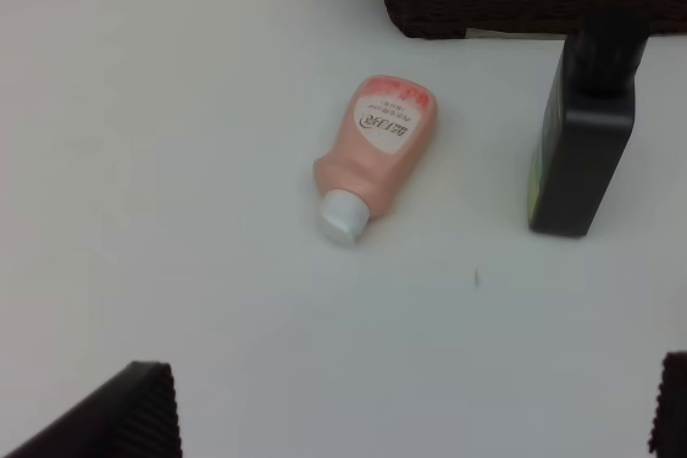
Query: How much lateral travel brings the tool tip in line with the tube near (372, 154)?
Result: Left by 1.5 centimeters.
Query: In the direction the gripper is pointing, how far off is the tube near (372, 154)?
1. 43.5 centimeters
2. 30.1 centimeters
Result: 2
